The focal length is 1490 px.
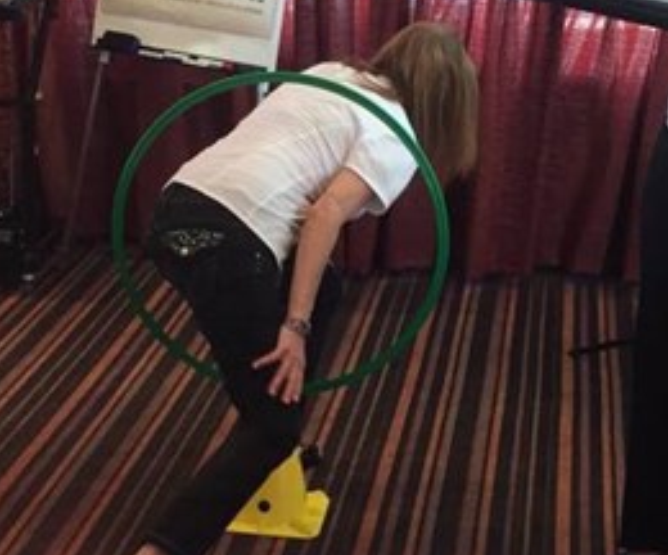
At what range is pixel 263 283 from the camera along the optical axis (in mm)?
2385

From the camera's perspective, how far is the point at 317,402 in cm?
346

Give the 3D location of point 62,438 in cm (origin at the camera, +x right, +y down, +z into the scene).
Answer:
(-59, 35, 323)

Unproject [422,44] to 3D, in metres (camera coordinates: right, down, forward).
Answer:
(0.15, -0.40, 2.54)

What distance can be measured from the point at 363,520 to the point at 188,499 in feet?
1.88

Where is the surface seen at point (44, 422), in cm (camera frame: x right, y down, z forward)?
(-64, 32, 330)

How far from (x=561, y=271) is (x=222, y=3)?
1.32 metres

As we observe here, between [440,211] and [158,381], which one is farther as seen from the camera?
[158,381]

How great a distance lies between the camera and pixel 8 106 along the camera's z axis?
4134mm

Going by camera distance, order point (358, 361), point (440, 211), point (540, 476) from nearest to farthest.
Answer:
point (440, 211) → point (540, 476) → point (358, 361)

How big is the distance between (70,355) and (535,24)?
1.54 meters

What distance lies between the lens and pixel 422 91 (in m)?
2.54

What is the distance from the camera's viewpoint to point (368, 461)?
125 inches

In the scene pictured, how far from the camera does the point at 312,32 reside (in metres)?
4.12

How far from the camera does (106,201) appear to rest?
4.42 metres

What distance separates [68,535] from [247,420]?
0.58 m

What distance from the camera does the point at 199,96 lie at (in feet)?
8.90

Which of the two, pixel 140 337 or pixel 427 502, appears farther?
pixel 140 337

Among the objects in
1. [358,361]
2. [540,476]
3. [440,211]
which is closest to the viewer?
[440,211]

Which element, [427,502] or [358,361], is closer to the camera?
[427,502]

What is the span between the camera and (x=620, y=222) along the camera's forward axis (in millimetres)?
4257

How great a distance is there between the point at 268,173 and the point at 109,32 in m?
1.63

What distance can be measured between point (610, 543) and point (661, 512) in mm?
203
